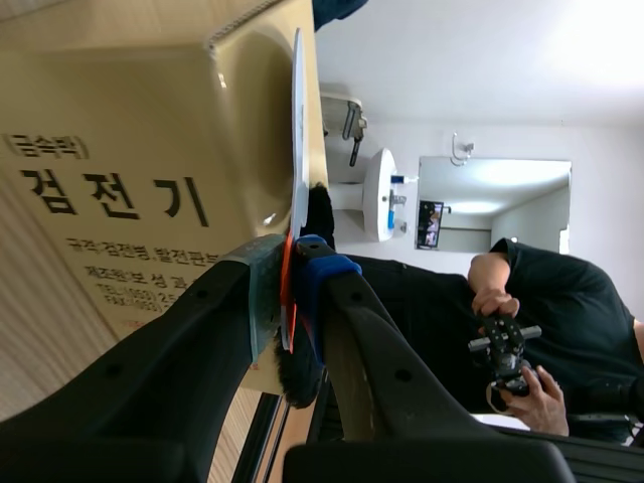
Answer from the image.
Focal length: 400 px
### Looking at this photo, what's the depth of the spot at (314,115)?
approximately 7.6 inches

### Give the range difference of the spot at (541,107) relative to the spot at (218,331).
approximately 77.9 inches

### Of the spot at (592,150) and the spot at (119,357), which has the smaller depth?
the spot at (119,357)

### Camera distance of the spot at (138,62)?
approximately 4.1 inches

### How far does the spot at (168,57) lie from the point of view of this shot?
approximately 4.0 inches

### Please give distance of the spot at (314,115) from the spot at (592,150).
approximately 102.6 inches

### Say how far the spot at (138,62) is from the spot at (218,331).
approximately 3.0 inches

